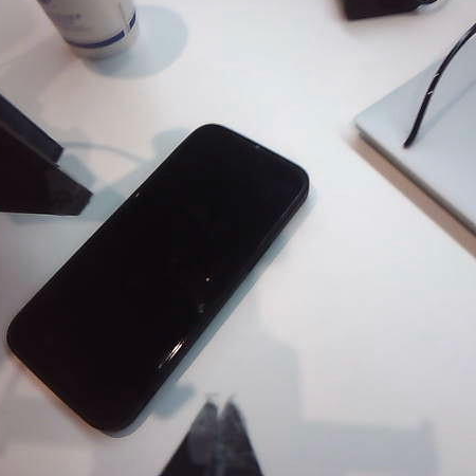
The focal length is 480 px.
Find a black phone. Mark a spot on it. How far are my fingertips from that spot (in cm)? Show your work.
Where the fingertips would meet: at (217, 407), depth ~ 9.6 cm
Black phone: at (119, 316), depth ~ 23.5 cm
Forward = object depth - fingertip depth = 23.5 - 9.6 = 13.9 cm
Right of the fingertips ~ -6.1 cm
Down from the fingertips ~ 1.0 cm
Straight-line distance = sqrt(forward**2 + right**2 + down**2) = sqrt(13.9**2 + (-6.1)**2 + 1.0**2) = 15.2 cm
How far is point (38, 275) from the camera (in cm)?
26.2
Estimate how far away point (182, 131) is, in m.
0.304
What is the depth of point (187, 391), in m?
0.223
